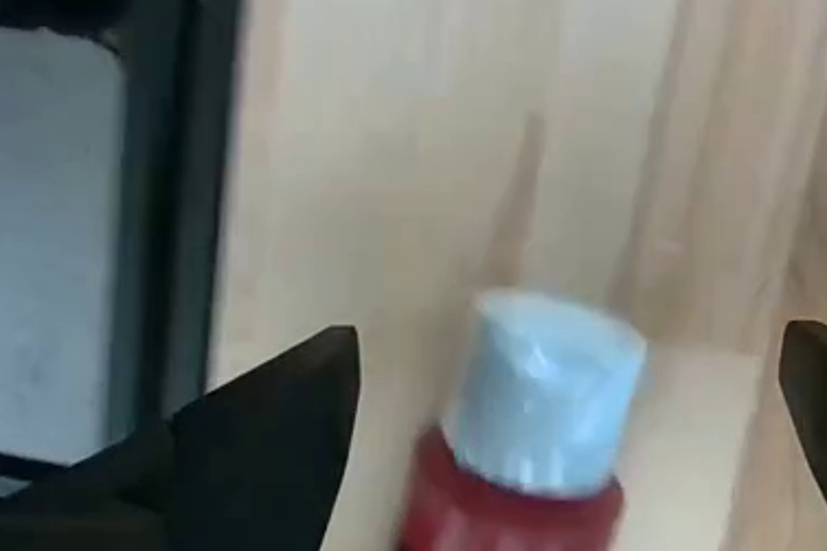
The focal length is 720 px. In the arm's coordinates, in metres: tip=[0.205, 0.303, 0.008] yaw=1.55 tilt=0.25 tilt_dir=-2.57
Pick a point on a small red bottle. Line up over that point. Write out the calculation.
Small red bottle: at (512, 516)
Where the gripper would land: (589, 361)
Offset right in the picture ≈ -0.010 m
Offset up in the picture ≈ -0.019 m
Picture right, in the arm's axes = (cos(yaw), sin(yaw)) = (cos(1.55), sin(1.55)) = (0.021, 1.000)
Picture up, in the arm's axes = (-sin(yaw), cos(yaw)) = (-1.000, 0.021)
Move = offset right × picture right + offset up × picture up = -0.010 × (0.021, 1.000) + (-0.019) × (-1.000, 0.021) = (0.019, -0.010) m
Goal = tip + move = (0.205, 0.303) + (0.019, -0.010) = (0.224, 0.293) m
Distance to move = √(0.019² + (-0.010)²) = 0.021 m
Lined up already (within 0.02 m)? 0.021 ≥ 0.02, so no
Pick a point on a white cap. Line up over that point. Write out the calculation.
White cap: at (536, 418)
Where the gripper would land: (589, 361)
Offset right in the picture ≈ -0.007 m
Offset up in the picture ≈ -0.005 m
Picture right, in the arm's axes = (cos(yaw), sin(yaw)) = (cos(1.55), sin(1.55)) = (0.021, 1.000)
Picture up, in the arm's axes = (-sin(yaw), cos(yaw)) = (-1.000, 0.021)
Move = offset right × picture right + offset up × picture up = -0.007 × (0.021, 1.000) + (-0.005) × (-1.000, 0.021) = (0.005, -0.007) m
Goal = tip + move = (0.205, 0.303) + (0.005, -0.007) = (0.210, 0.296) m
Distance to move = √(0.005² + (-0.007)²) = 0.009 m
Lined up already (within 0.02 m)? 0.009 < 0.02, so yes
